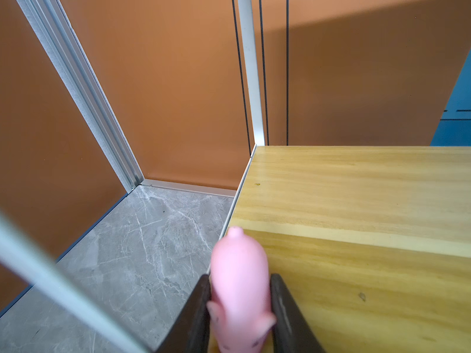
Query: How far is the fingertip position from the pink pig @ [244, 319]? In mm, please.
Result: 20
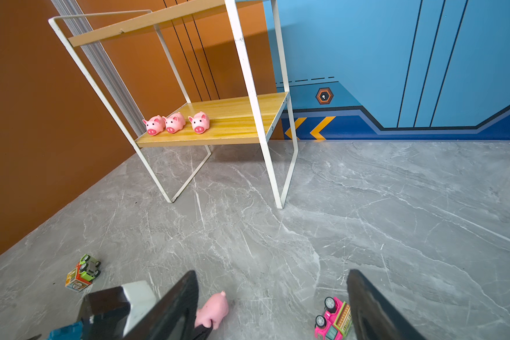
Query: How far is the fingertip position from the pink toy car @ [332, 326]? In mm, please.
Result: 195
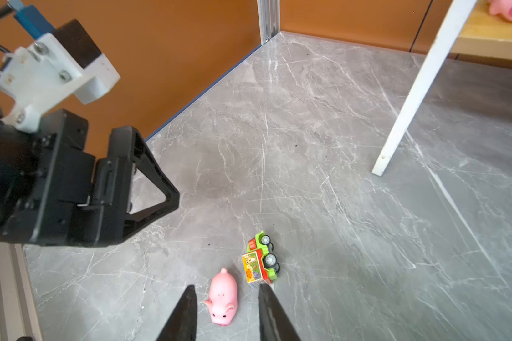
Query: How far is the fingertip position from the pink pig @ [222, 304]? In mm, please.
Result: 146
